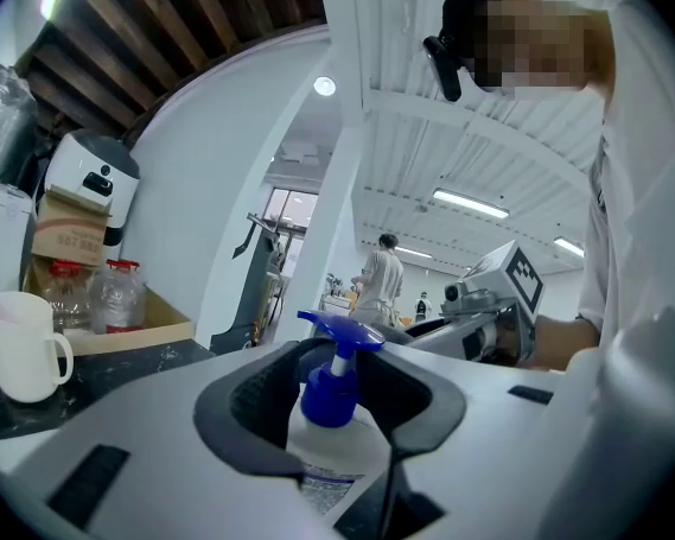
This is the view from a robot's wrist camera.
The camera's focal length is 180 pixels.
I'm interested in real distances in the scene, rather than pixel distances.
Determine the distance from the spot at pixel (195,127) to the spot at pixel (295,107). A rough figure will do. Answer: 68 cm
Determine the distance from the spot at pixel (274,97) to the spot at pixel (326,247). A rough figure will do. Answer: 107 cm
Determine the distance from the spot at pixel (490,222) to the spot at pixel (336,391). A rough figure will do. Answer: 408 cm
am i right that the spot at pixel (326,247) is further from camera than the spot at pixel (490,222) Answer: No
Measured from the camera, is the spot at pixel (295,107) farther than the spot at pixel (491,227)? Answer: No
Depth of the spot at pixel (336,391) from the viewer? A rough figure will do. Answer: 9 cm
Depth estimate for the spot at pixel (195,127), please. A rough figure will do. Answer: 73 cm
